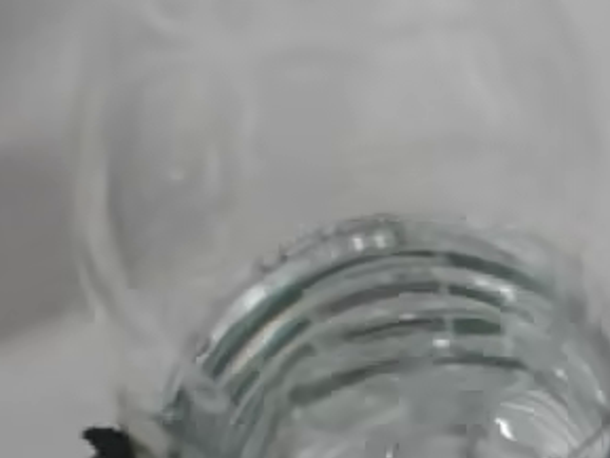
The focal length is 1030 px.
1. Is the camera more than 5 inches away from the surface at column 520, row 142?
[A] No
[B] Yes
B
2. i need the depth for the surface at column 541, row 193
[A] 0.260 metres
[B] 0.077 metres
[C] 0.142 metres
A
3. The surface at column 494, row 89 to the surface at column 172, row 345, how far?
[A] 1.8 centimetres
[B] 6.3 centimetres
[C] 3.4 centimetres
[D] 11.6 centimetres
D
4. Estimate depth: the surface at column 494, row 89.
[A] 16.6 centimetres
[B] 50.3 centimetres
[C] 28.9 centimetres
C
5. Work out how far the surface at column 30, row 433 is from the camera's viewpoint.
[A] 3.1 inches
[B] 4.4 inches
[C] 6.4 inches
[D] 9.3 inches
D
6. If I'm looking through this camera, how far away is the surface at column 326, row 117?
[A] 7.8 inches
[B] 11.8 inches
B
